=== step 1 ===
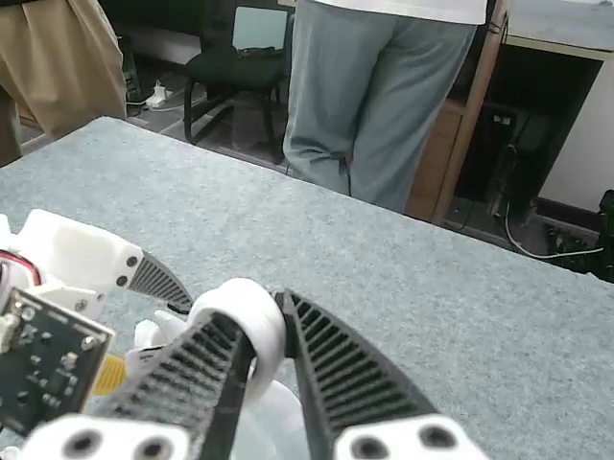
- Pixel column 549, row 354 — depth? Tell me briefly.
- Maybe 0.45 metres.
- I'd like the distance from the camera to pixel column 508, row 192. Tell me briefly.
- Maybe 1.57 metres.
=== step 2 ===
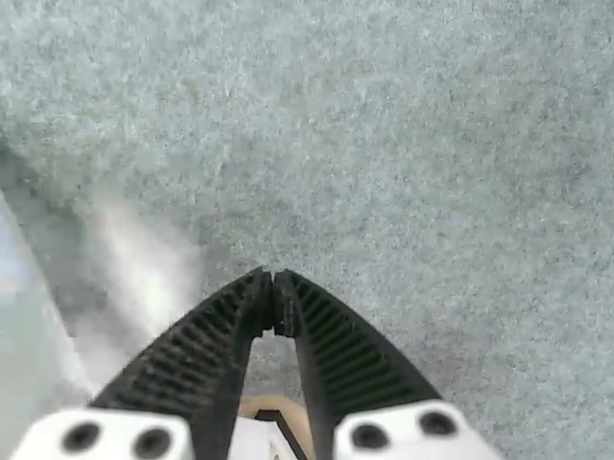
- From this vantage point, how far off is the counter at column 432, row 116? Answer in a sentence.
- It's about 0.26 metres away.
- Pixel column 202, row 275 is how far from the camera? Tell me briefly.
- About 0.27 metres from the camera.
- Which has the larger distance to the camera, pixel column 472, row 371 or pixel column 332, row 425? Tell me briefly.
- Pixel column 472, row 371, I'd say.
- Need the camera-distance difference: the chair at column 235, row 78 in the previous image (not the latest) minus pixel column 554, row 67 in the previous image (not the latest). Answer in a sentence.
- It's 0.35 metres farther away.
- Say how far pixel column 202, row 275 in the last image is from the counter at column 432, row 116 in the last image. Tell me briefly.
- Straight line: 0.17 metres.
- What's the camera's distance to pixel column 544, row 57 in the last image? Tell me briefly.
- Looks like 0.26 metres.
